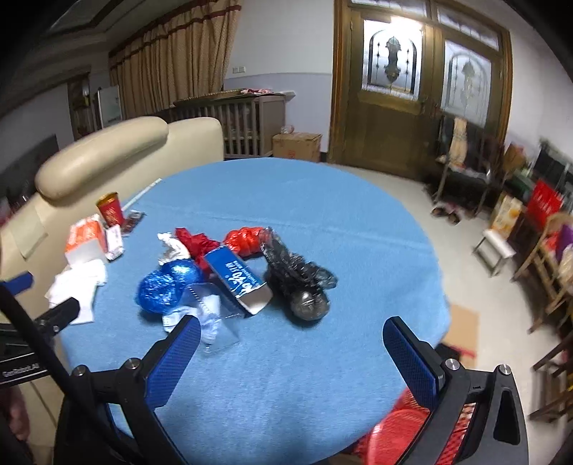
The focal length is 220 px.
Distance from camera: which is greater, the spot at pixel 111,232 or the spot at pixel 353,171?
It would be the spot at pixel 353,171.
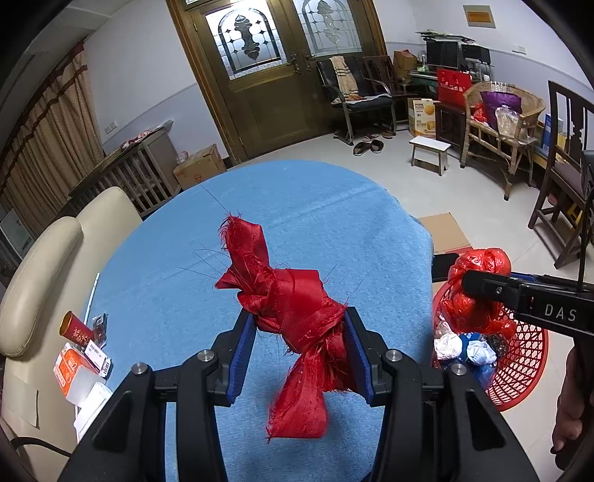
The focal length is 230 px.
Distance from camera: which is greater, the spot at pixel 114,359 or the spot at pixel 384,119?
It would be the spot at pixel 384,119.
